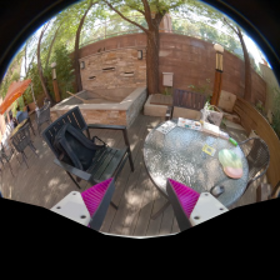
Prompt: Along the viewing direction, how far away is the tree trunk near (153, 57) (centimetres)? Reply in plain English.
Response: 248 cm or so.

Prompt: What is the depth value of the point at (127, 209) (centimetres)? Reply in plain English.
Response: I'd say 98 cm.

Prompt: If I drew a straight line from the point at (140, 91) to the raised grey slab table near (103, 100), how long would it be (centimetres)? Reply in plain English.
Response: Around 151 cm, point to point.

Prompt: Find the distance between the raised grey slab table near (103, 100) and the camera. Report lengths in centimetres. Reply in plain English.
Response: 349 cm from the camera.

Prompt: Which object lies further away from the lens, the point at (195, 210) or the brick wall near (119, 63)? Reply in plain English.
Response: The brick wall near (119, 63) is further away.

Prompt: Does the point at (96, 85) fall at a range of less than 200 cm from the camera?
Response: No.

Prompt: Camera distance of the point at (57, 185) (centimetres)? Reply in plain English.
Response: The point at (57, 185) sits about 111 cm away.

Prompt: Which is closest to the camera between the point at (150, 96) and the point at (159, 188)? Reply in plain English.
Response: Going with the point at (159, 188).

